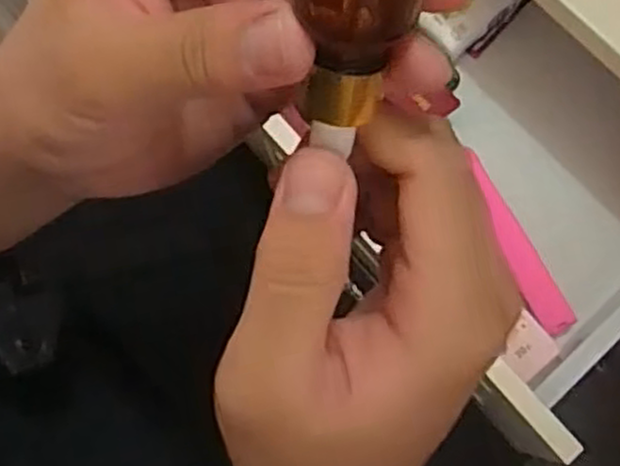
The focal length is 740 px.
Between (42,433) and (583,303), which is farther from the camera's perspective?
(583,303)

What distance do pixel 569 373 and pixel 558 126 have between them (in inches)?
9.28

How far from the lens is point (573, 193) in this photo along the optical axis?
1.960ft

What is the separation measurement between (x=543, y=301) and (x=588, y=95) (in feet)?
0.64

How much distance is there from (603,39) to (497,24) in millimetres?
148

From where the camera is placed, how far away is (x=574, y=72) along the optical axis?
63.9 centimetres

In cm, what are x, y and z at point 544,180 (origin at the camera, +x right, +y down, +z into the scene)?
(19.1, -4.3, 59.9)

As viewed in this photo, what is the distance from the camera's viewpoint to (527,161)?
1.969 feet

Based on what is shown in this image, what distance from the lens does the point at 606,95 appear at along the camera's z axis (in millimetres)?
628

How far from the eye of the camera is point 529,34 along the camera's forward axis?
649mm

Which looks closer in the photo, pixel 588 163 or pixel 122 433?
pixel 122 433

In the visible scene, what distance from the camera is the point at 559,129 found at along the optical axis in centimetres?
65.0

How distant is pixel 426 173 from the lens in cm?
17.8

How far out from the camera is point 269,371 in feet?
0.58

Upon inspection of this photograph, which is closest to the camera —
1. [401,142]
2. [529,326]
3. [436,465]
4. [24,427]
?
[401,142]

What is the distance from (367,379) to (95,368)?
0.710ft

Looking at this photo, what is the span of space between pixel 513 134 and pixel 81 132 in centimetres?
47.4

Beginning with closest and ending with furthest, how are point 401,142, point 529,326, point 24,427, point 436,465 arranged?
point 401,142 < point 24,427 < point 529,326 < point 436,465

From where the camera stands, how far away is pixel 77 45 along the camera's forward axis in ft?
0.58

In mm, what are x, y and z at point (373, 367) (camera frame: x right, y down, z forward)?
(16, 32, 184)

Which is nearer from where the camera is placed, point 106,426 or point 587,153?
point 106,426

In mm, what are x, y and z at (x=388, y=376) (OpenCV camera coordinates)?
(19, 34, 183)

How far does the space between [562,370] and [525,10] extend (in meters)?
0.32
